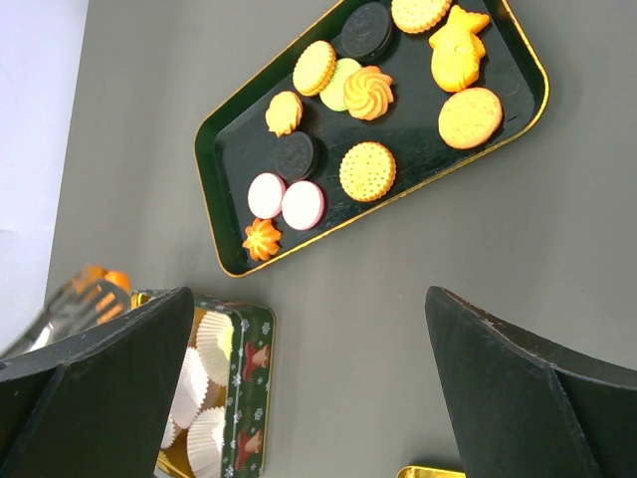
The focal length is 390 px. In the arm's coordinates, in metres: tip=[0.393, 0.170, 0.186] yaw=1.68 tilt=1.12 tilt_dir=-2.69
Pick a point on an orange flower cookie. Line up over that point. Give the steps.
Orange flower cookie: at (368, 92)
Where the gripper would land: (441, 296)
Offset right in the picture ≈ -0.043 m
Offset up in the picture ≈ 0.160 m
Picture right, in the arm's axes = (cos(yaw), sin(yaw)) = (cos(1.68), sin(1.68)) = (-0.109, 0.994)
Picture up, in the arm's axes = (-sin(yaw), cos(yaw)) = (-0.994, -0.109)
Move = offset right × picture right + offset up × picture up = -0.043 × (-0.109, 0.994) + 0.160 × (-0.994, -0.109) = (-0.154, -0.060) m
New position = tip + move = (0.393, 0.170) + (-0.154, -0.060) = (0.239, 0.110) m
Length of the move = √((-0.154)² + (-0.060)²) = 0.165 m
Lined up already (within 0.02 m)? 0.165 ≥ 0.02, so no
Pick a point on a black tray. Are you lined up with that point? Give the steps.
Black tray: at (235, 143)
Where the gripper would land: (441, 296)
Offset right in the picture ≈ -0.214 m
Offset up in the picture ≈ 0.162 m
Picture right, in the arm's axes = (cos(yaw), sin(yaw)) = (cos(1.68), sin(1.68)) = (-0.109, 0.994)
Picture up, in the arm's axes = (-sin(yaw), cos(yaw)) = (-0.994, -0.109)
Move = offset right × picture right + offset up × picture up = -0.214 × (-0.109, 0.994) + 0.162 × (-0.994, -0.109) = (-0.138, -0.230) m
New position = tip + move = (0.393, 0.170) + (-0.138, -0.230) = (0.255, -0.060) m
Length of the move = √((-0.138)² + (-0.230)²) = 0.268 m
Lined up (within 0.02 m)? 0.268 ≥ 0.02, so no
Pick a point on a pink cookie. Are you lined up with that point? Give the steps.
Pink cookie: at (304, 201)
Where the gripper would land: (441, 296)
Offset right in the picture ≈ -0.117 m
Offset up in the picture ≈ 0.083 m
Picture right, in the arm's axes = (cos(yaw), sin(yaw)) = (cos(1.68), sin(1.68)) = (-0.109, 0.994)
Picture up, in the arm's axes = (-sin(yaw), cos(yaw)) = (-0.994, -0.109)
Move = offset right × picture right + offset up × picture up = -0.117 × (-0.109, 0.994) + 0.083 × (-0.994, -0.109) = (-0.070, -0.125) m
New position = tip + move = (0.393, 0.170) + (-0.070, -0.125) = (0.323, 0.045) m
Length of the move = √((-0.070)² + (-0.125)²) = 0.143 m
Lined up (within 0.02 m)? 0.143 ≥ 0.02, so no
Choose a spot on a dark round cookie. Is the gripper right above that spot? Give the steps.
Dark round cookie: at (365, 35)
Where the gripper would land: (441, 296)
Offset right in the picture ≈ -0.046 m
Offset up in the picture ≈ 0.212 m
Picture right, in the arm's axes = (cos(yaw), sin(yaw)) = (cos(1.68), sin(1.68)) = (-0.109, 0.994)
Picture up, in the arm's axes = (-sin(yaw), cos(yaw)) = (-0.994, -0.109)
Move = offset right × picture right + offset up × picture up = -0.046 × (-0.109, 0.994) + 0.212 × (-0.994, -0.109) = (-0.206, -0.069) m
New position = tip + move = (0.393, 0.170) + (-0.206, -0.069) = (0.187, 0.101) m
Length of the move = √((-0.206)² + (-0.069)²) = 0.217 m
Lined up (within 0.02 m)? 0.217 ≥ 0.02, so no
